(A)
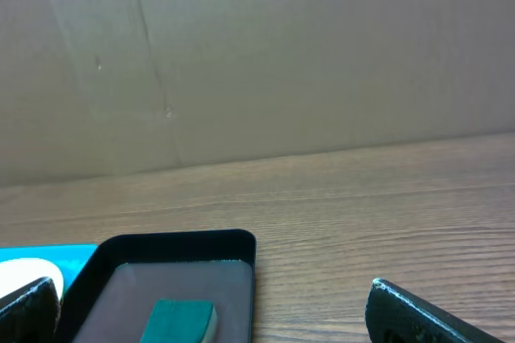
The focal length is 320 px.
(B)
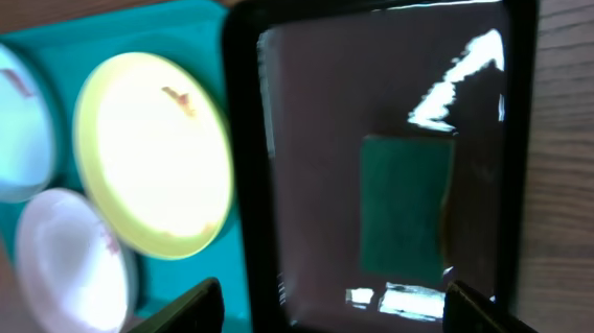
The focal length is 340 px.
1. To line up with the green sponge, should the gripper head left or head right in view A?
left
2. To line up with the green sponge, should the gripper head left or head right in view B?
right
